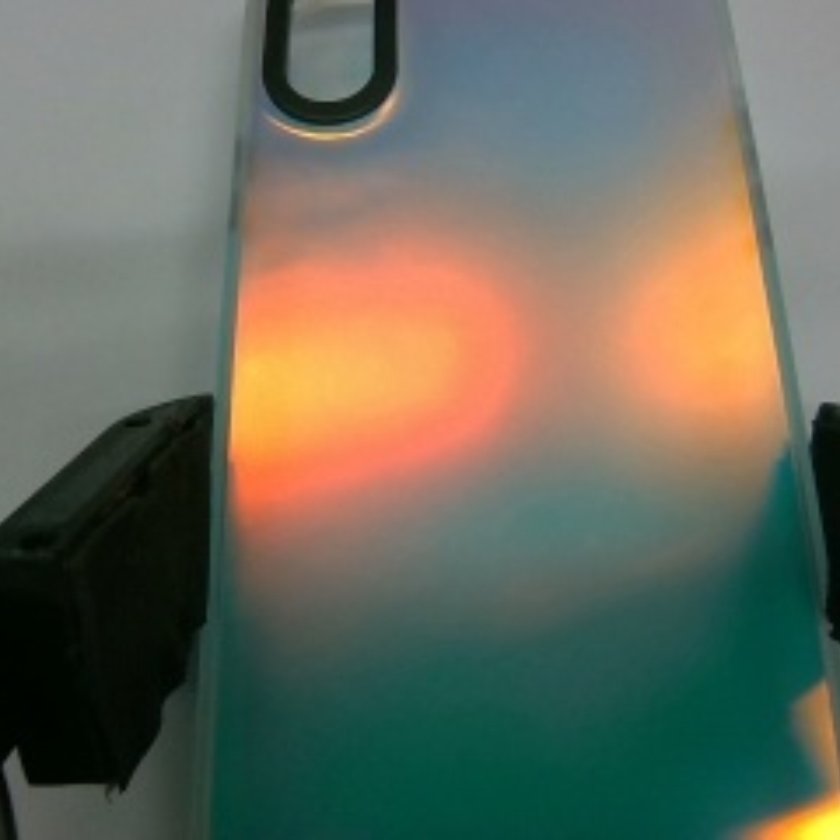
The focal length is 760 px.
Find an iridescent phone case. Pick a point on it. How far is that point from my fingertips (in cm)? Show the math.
Where the fingertips would meet: pixel (505, 471), depth ≈ 11.4 cm
Iridescent phone case: pixel (516, 649), depth ≈ 8.0 cm
Forward = object depth − fingertip depth = 8.0 − 11.4 = -3.4 cm
Right of the fingertips ≈ -0.2 cm
Down from the fingertips ≈ 1.7 cm
Straight-line distance = √(forward² + right² + down²) = √((-3.4)² + (-0.2)² + 1.7²) = 3.8 cm
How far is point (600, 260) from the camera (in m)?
0.090
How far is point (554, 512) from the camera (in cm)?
8.4
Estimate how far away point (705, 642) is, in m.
0.080
